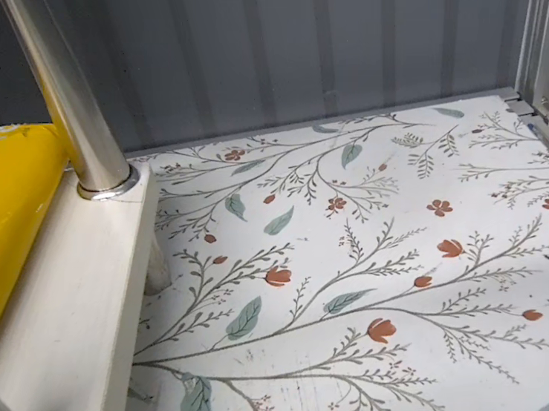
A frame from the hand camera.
The range offset of pixel column 355, row 46 beyond pixel column 232, row 390 is 219 mm.
In this photo, of pixel column 223, row 238 and pixel column 340, row 286, the one closer to the camera is pixel column 340, row 286.
The distance from the camera to pixel column 9, row 203 is 241 mm.
